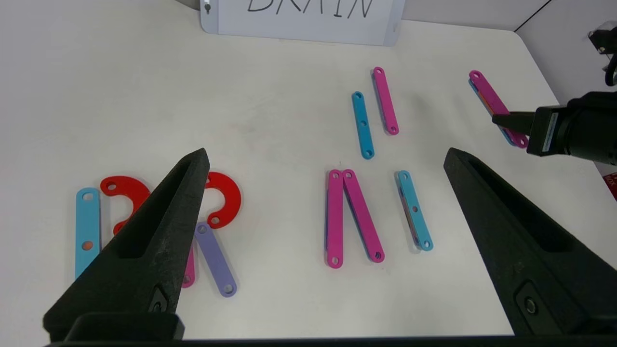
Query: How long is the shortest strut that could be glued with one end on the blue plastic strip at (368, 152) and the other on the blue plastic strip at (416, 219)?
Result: 4.4 centimetres
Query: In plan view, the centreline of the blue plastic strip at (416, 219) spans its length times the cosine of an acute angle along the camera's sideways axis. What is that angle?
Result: 78°
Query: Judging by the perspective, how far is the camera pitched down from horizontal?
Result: 60°
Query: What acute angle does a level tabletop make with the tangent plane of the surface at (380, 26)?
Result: 51°
